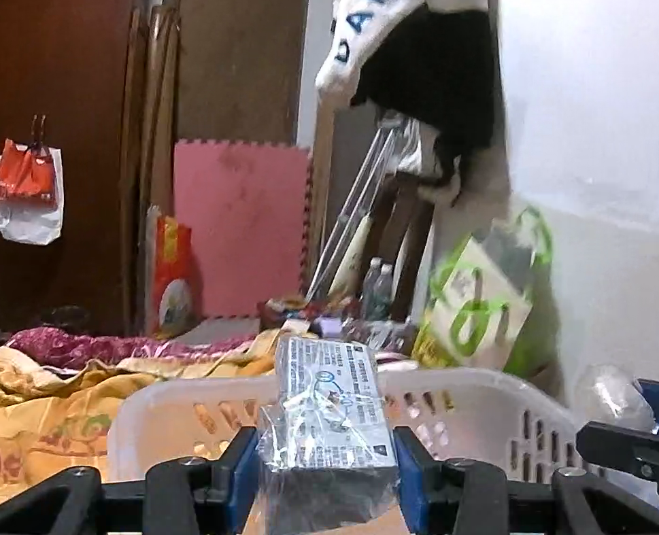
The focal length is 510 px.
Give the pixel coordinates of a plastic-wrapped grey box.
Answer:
[328, 433]

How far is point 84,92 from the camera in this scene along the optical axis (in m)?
1.95

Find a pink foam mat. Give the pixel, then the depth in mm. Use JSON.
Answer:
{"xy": [243, 222], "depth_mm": 2687}

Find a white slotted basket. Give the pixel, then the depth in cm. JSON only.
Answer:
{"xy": [487, 412], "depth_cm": 36.4}

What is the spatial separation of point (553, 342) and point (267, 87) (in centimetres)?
216.4

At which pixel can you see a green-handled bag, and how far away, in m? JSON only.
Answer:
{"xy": [481, 297], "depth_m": 1.005}

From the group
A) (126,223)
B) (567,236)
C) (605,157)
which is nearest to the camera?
(605,157)

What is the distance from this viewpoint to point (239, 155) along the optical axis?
261.7 centimetres

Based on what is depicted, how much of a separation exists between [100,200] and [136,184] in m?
0.27

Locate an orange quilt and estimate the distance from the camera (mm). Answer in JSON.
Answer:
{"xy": [45, 412], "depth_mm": 859}

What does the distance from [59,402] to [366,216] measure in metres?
1.24

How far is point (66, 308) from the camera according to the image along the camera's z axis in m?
2.12

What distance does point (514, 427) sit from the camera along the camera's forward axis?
13.67 inches

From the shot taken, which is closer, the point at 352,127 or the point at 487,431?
the point at 487,431

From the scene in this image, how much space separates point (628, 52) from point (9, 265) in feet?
7.94

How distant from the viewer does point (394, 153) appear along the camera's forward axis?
5.417 feet

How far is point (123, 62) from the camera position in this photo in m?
1.97

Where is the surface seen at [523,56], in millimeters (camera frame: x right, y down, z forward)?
(483, -543, 1133)

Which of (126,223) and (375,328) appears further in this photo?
(126,223)

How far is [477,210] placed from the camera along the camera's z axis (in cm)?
134.8

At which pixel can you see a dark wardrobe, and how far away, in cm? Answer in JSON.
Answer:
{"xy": [52, 100], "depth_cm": 191.8}

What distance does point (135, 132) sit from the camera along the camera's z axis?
2.23m

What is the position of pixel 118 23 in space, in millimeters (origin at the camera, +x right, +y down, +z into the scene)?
(-913, -1103, 1915)
